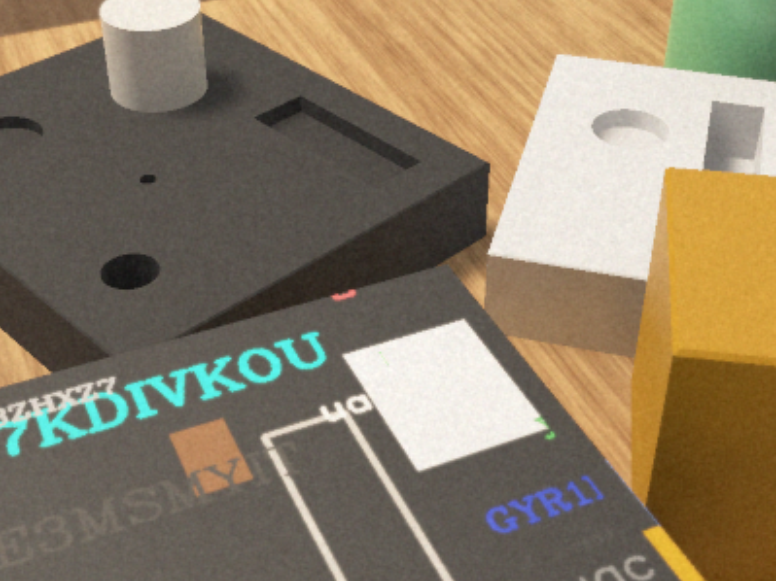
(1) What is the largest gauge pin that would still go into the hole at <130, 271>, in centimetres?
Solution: 1.5
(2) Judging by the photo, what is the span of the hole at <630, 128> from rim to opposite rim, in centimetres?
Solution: 2.2
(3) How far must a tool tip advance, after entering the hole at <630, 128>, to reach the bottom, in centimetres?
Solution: 0.6
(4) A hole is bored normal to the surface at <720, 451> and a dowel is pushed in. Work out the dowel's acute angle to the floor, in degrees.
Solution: 0
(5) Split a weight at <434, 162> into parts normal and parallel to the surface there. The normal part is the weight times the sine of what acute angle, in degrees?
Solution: 90
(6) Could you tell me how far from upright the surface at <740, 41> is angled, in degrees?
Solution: 0
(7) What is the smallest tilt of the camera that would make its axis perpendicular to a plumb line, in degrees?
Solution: 38
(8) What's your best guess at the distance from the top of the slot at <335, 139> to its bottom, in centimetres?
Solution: 0.5
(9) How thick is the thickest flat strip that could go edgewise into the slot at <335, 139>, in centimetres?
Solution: 1.8
